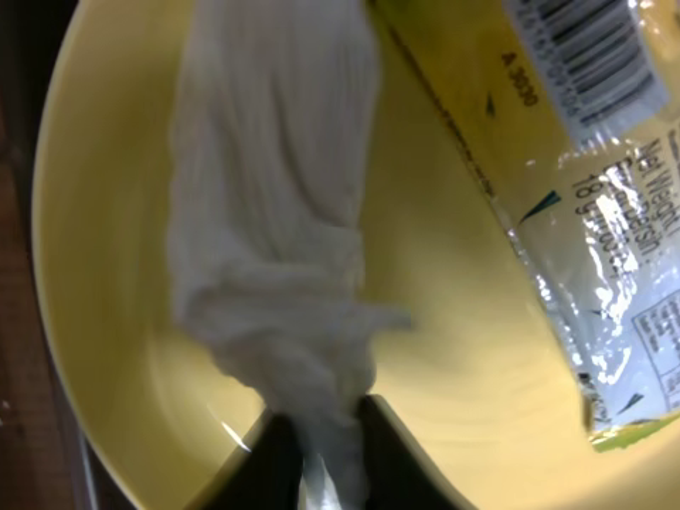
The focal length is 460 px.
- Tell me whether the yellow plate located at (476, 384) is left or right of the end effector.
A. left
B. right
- B
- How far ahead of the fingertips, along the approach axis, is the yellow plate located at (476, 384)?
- 0.7 inches
